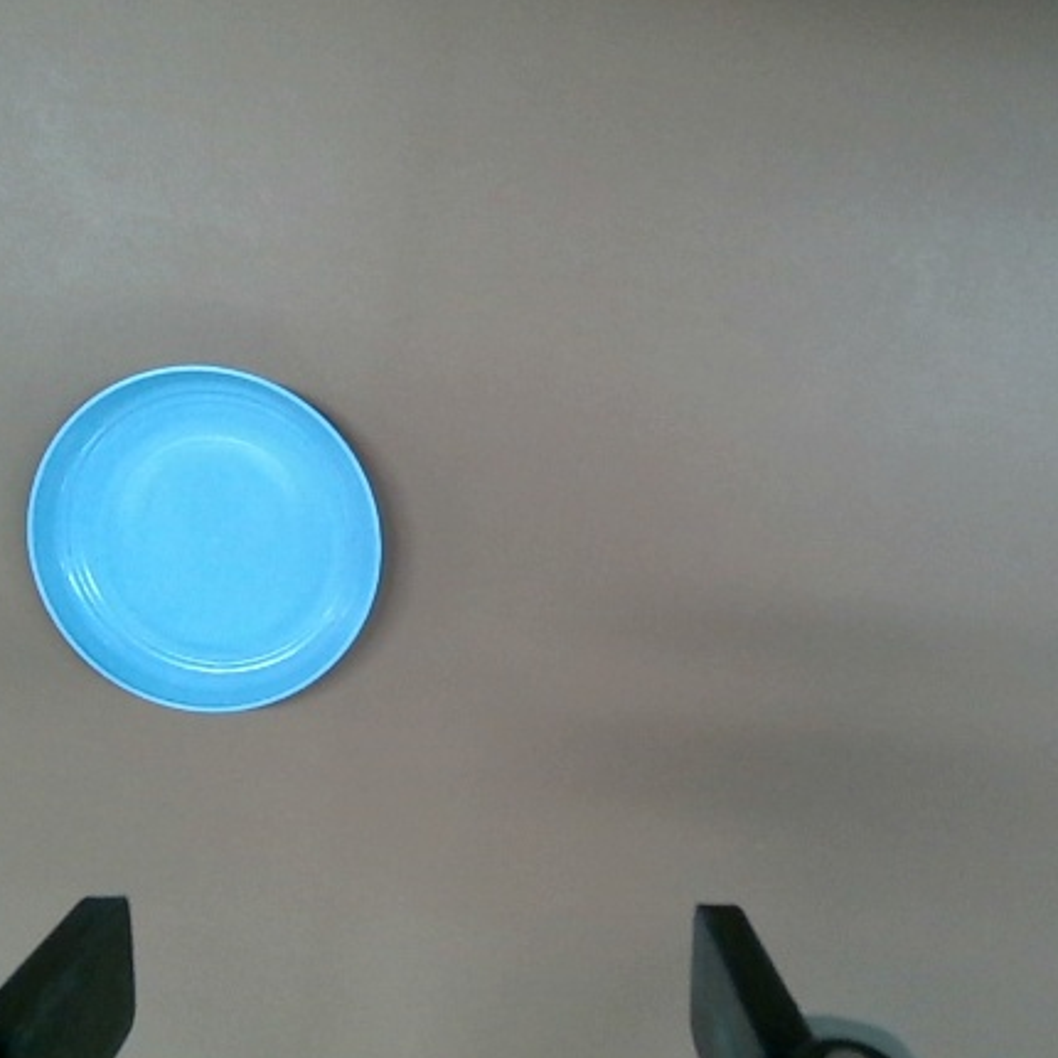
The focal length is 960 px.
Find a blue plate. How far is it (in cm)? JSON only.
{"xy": [200, 508], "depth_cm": 54.9}
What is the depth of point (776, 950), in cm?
61.8
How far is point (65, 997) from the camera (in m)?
0.125
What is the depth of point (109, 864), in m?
0.600
